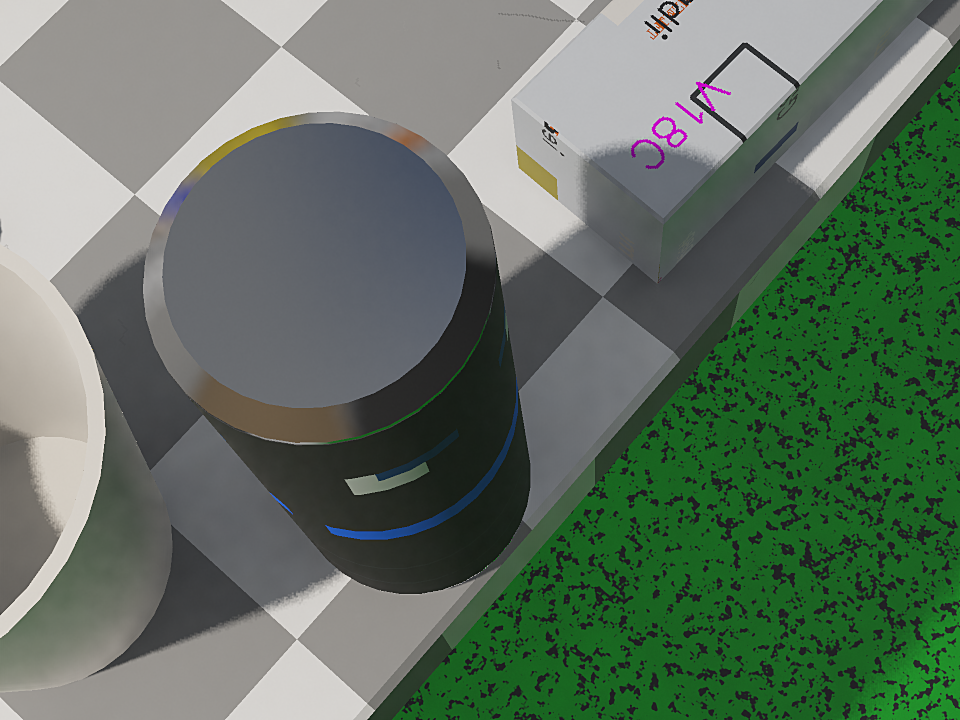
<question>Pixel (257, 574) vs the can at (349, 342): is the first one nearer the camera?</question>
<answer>No.</answer>
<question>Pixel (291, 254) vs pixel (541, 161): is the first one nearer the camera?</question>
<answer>Yes.</answer>
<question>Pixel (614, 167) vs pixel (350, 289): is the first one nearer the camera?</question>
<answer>No.</answer>
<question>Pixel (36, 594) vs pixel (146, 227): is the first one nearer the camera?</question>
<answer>Yes.</answer>
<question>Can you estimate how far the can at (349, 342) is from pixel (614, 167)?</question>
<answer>~12.8 cm.</answer>
